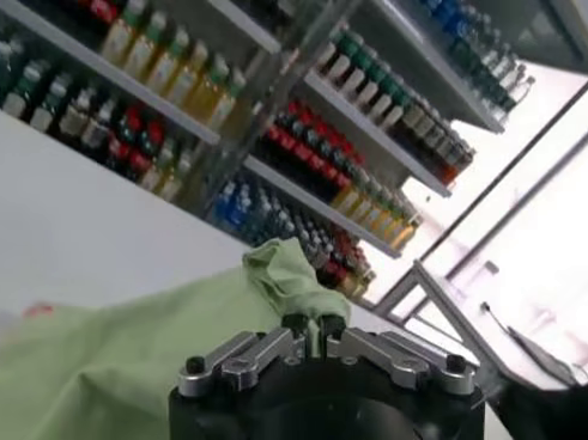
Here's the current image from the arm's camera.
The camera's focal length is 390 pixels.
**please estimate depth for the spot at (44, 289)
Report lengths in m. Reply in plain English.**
The depth of the spot at (44, 289) is 0.32 m.

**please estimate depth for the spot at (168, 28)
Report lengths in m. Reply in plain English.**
The depth of the spot at (168, 28) is 1.20 m.

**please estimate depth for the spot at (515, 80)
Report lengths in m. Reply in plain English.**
The depth of the spot at (515, 80) is 1.61 m.

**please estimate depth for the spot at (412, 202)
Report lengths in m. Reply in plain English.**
The depth of the spot at (412, 202) is 1.90 m.

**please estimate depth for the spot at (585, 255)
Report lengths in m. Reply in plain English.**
The depth of the spot at (585, 255) is 2.94 m.

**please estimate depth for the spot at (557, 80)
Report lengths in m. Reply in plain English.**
The depth of the spot at (557, 80) is 2.17 m.

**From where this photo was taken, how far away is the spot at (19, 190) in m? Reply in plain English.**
Measured from the camera, the spot at (19, 190) is 0.39 m away.

